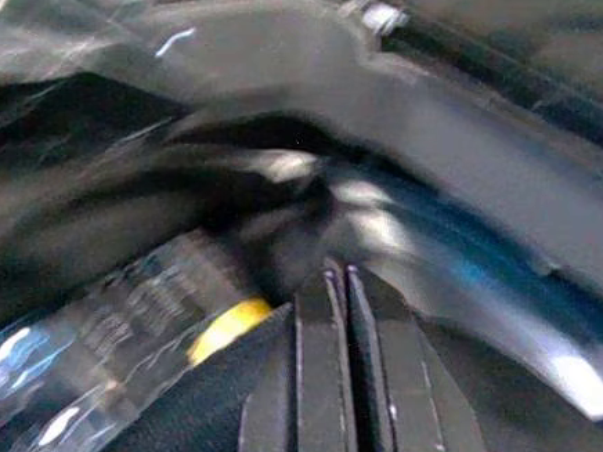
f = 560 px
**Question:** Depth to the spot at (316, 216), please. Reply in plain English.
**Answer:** 45.8 centimeters from the camera.

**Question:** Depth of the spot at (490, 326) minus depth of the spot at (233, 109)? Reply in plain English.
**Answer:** Roughly 6.2 centimeters farther from the camera.

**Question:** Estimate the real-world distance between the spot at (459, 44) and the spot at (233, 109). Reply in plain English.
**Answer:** Just about 17.3 centimeters.

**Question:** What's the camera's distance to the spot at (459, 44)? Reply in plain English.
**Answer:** Looks like 40.9 centimeters.

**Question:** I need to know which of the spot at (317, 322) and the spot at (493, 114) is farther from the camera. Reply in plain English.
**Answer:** The farther one is the spot at (493, 114).

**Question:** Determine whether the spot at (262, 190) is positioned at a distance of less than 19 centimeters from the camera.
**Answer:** No

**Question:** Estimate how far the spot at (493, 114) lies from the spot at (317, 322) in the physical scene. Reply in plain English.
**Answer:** roughly 34.1 centimeters

